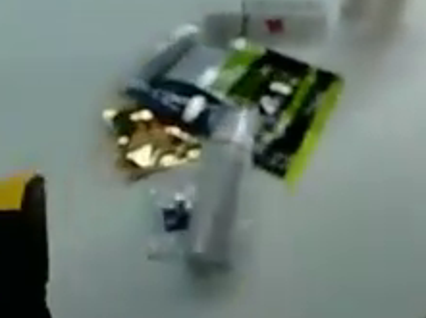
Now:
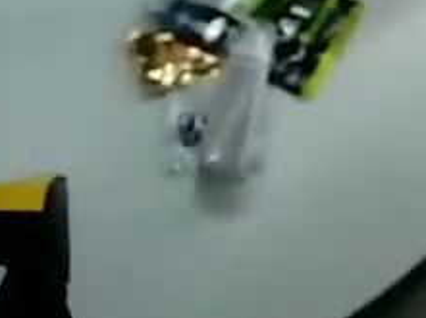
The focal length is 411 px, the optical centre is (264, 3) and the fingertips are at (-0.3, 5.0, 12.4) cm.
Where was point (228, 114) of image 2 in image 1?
[213, 203]
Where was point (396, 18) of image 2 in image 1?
[375, 90]
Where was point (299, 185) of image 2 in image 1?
[285, 268]
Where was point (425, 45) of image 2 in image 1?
[404, 117]
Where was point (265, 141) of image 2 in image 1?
[250, 224]
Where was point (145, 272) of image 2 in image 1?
out of view
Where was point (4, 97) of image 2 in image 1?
out of view
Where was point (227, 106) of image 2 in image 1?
[212, 194]
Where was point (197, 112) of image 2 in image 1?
[179, 196]
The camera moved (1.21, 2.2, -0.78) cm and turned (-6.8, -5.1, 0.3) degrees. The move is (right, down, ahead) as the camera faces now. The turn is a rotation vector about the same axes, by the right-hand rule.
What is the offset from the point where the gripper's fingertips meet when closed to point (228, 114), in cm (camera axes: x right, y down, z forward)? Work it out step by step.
Same point in image 1: (213, 203)
Lens distortion: too large to triangulate
Depth by eye ≈ 22.9 cm
Right of the camera ≈ -2.1 cm
Down from the camera ≈ 6.4 cm
Offset = (right, down, depth) - fingertips = (-2.1, 6.4, 22.9) - (-0.3, 5.0, 12.4) = (-1.8, 1.4, 10.5) cm
Between the fingers? no
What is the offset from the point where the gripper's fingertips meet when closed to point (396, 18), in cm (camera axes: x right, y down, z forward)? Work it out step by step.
Same point in image 1: (375, 90)
Lens distortion: too large to triangulate
Depth by eye ≈ 35.4 cm
Right of the camera ≈ 11.8 cm
Down from the camera ≈ 1.3 cm
Offset = (right, down, depth) - fingertips = (11.8, 1.3, 35.4) - (-0.3, 5.0, 12.4) = (12.1, -3.7, 23.0) cm
Between the fingers? no
